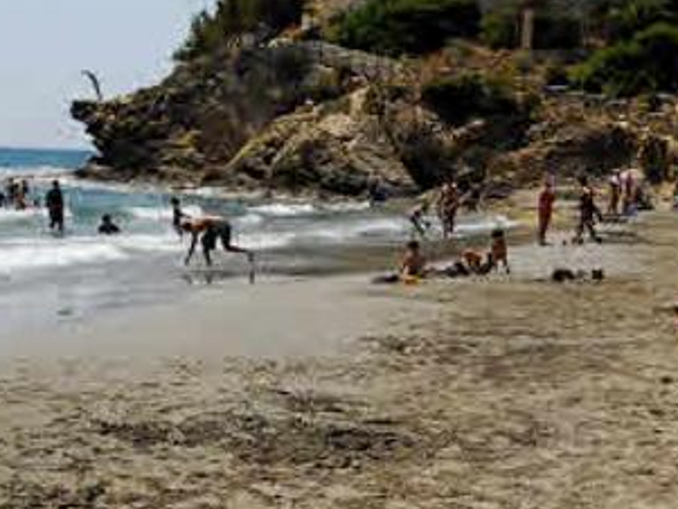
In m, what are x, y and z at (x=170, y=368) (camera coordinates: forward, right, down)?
(10.83, -1.47, 1.00)

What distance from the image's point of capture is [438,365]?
11.2 metres

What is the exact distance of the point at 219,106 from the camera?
62.7m

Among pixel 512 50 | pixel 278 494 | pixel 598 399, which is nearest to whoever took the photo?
pixel 278 494

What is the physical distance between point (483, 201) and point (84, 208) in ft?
49.1

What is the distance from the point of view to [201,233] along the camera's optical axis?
22.9 meters

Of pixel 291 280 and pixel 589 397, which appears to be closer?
pixel 589 397

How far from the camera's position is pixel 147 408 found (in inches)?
357

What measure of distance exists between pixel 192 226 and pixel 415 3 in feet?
132

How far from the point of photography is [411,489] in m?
6.97

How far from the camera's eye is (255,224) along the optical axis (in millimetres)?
38012

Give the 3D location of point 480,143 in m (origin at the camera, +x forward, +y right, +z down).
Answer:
(51.35, 6.07, -4.79)

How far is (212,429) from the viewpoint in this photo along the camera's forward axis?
8468 mm

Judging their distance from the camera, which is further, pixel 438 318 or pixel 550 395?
pixel 438 318

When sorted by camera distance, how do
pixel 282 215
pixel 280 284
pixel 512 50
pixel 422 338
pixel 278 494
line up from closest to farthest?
1. pixel 278 494
2. pixel 422 338
3. pixel 280 284
4. pixel 282 215
5. pixel 512 50

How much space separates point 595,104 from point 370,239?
71.6 feet

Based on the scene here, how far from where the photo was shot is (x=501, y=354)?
11885 mm

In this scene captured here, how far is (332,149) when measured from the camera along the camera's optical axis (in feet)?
173

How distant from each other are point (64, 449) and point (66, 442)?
0.59ft

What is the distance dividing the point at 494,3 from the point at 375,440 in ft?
181

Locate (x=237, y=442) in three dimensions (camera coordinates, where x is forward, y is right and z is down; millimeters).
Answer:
(8115, -667, 1250)

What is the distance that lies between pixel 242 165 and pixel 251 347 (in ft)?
150
